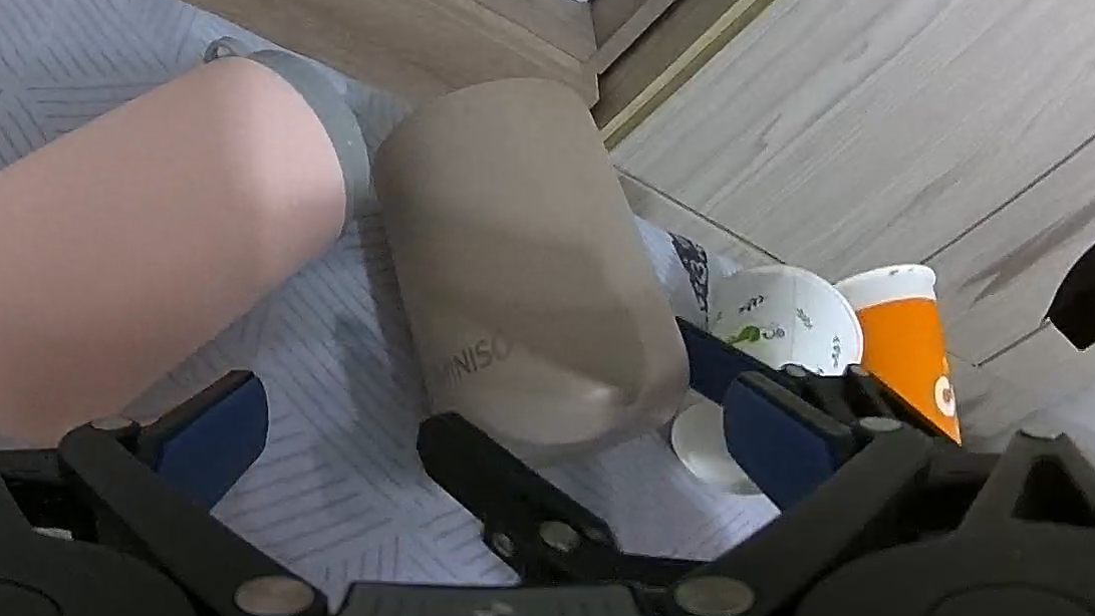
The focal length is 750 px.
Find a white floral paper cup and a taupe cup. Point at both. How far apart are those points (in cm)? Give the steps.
White floral paper cup: pixel (781, 323), depth ≈ 27.0 cm
Taupe cup: pixel (531, 277), depth ≈ 18.6 cm
Difference across the image ≈ 10.5 cm
Depth difference = 27.0 - 18.6 = 8.4 cm
Straight-line distance = sqrt(difference across the image^2 + depth difference^2) = sqrt(10.5^2 + 8.4^2) = 13.4 cm
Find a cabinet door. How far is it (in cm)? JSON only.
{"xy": [982, 37], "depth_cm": 47.2}
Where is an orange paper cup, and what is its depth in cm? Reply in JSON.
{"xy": [902, 329], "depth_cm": 31.5}
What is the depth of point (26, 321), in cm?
11.9
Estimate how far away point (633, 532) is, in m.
0.239
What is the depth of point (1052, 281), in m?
0.713
